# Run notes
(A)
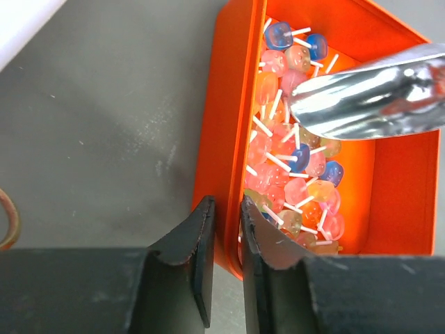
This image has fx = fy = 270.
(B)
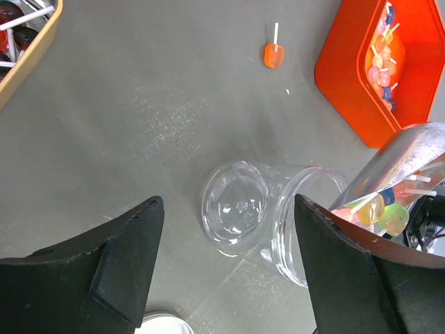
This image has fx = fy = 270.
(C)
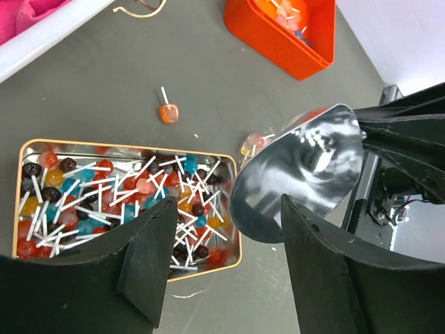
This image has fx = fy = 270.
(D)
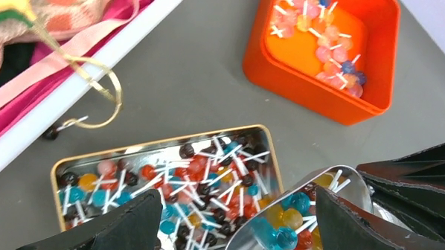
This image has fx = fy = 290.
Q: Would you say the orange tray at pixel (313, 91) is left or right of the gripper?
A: The answer is right.
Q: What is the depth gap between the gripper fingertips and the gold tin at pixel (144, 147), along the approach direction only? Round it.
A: Still 9 cm.
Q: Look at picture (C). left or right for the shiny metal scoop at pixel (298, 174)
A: Right.
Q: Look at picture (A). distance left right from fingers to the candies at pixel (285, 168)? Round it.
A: 4 cm to the right to line up with the candies at pixel (285, 168).
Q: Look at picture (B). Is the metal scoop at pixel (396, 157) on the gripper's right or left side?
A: Easy: right.
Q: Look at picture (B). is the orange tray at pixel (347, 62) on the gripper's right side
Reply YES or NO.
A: YES
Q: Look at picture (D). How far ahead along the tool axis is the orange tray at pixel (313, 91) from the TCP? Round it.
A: 20 cm forward.
